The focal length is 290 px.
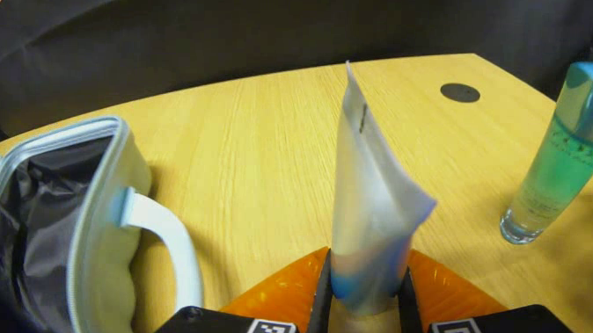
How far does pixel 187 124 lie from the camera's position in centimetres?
30.7

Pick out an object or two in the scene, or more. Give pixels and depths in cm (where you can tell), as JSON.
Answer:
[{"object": "white tube", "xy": [369, 199]}, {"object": "open suitcase", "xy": [73, 226]}, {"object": "table", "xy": [249, 139], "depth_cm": 26.7}]

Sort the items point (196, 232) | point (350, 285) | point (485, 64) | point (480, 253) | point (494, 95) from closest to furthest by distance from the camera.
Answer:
point (350, 285) < point (480, 253) < point (196, 232) < point (494, 95) < point (485, 64)

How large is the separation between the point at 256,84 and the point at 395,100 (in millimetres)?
181

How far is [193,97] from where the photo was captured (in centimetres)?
35.0

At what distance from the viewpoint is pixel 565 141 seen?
0.272ft

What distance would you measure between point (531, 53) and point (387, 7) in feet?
1.121

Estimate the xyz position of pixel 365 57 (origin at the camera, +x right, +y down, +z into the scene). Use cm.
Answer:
(9.6, -18.2, 37.0)

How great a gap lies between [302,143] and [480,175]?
6.22 inches

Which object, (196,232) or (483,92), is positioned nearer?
(196,232)

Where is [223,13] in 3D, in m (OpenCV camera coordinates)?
(-0.108, -0.211, 0.299)

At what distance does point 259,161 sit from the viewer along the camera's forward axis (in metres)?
0.243

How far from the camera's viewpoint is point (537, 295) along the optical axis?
4.28 inches

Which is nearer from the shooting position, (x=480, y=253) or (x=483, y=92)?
(x=480, y=253)

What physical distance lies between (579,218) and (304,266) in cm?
21.4

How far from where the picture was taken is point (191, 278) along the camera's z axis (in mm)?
135

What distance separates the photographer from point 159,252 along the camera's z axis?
192 millimetres

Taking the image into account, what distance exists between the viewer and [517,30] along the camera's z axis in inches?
13.13
